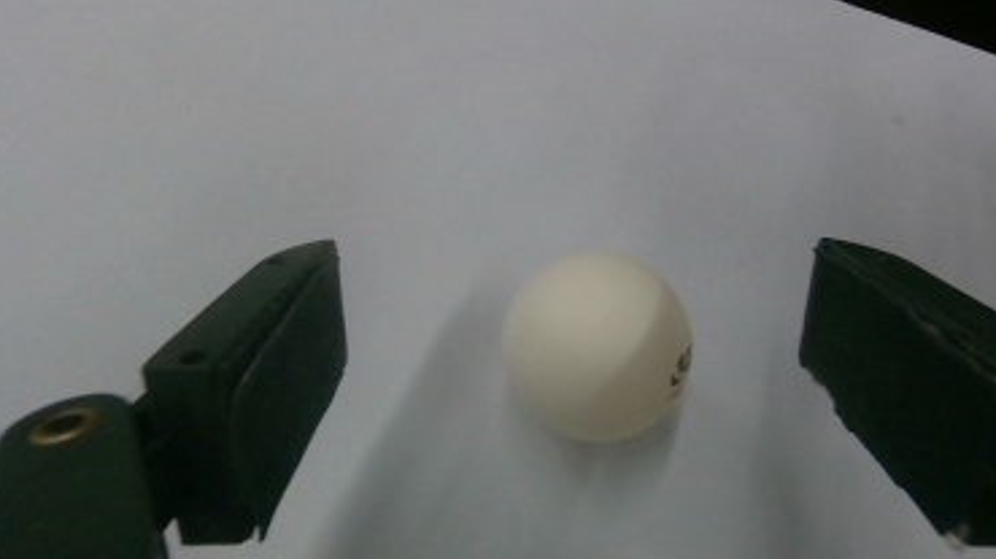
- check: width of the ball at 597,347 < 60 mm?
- yes
